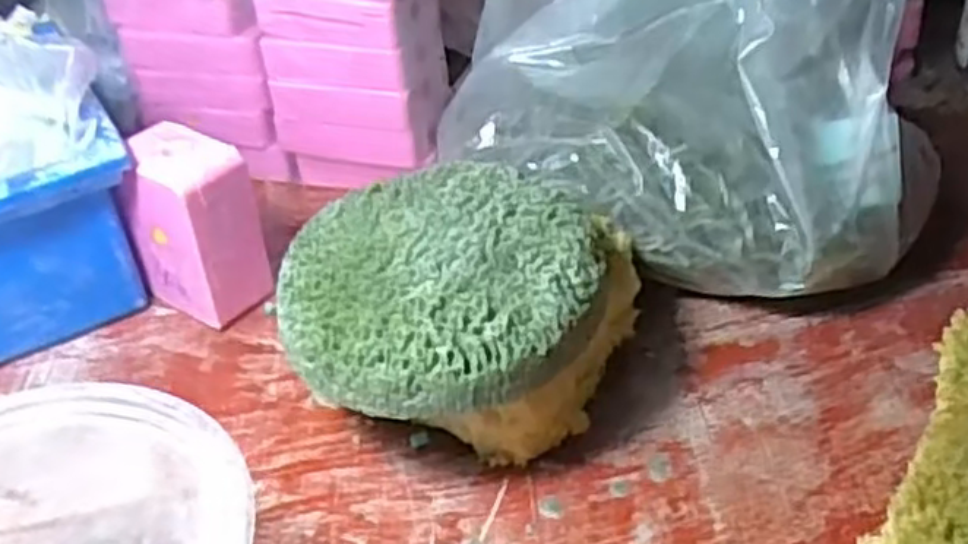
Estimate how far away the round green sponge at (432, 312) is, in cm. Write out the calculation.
Opposite edges: (291, 239), (608, 359)
Physical span ≈ 11.5 cm
Apparent span = √((608 - 291)² + (359 - 239)²) = 339 px
Focal length ≈ 990 px
Distance = focal length × physical span / apparent span = 990 × 11.5 / 339 = 33.6 cm
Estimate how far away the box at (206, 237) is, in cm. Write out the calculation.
Opposite edges: (169, 121), (221, 329)
Physical span ≈ 8.3 cm
Apparent span = √((221 - 169)² + (329 - 121)²) = 214 px
Distance = focal length × physical span / apparent span = 990 × 8.3 / 214 = 38.4 cm
